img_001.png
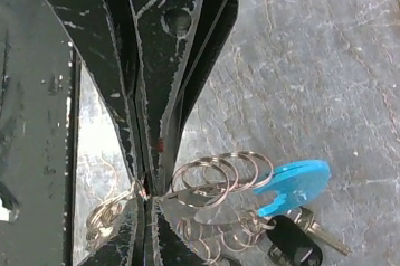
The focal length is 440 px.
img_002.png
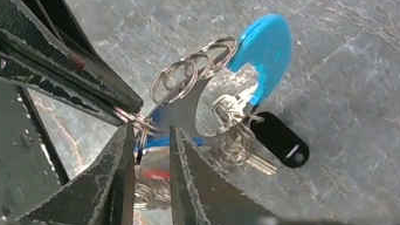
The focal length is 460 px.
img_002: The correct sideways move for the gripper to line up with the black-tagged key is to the right.
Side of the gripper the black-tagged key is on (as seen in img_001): right
